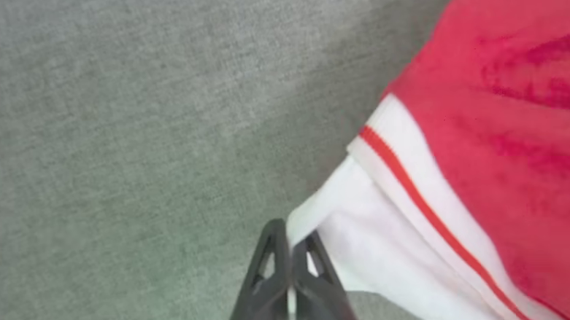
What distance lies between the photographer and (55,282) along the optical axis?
155mm

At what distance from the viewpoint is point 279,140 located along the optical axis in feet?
0.50

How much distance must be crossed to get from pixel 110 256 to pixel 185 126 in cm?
6.5

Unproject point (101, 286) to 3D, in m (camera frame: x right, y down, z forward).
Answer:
(-0.080, 0.055, 0.155)

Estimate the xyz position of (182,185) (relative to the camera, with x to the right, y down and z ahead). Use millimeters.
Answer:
(-44, 11, 153)

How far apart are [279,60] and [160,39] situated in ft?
0.16

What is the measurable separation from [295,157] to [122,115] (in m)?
0.07

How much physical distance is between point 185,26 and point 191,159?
0.05 metres

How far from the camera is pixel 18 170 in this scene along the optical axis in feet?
0.49

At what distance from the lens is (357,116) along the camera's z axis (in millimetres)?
155

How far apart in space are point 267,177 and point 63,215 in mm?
87

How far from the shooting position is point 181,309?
0.16 meters

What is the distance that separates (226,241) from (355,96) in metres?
0.08

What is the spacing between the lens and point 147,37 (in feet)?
0.49

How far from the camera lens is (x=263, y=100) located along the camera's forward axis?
0.500 ft

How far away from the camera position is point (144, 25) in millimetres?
149

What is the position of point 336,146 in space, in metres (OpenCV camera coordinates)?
(0.022, -0.006, 0.155)

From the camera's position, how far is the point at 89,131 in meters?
0.15
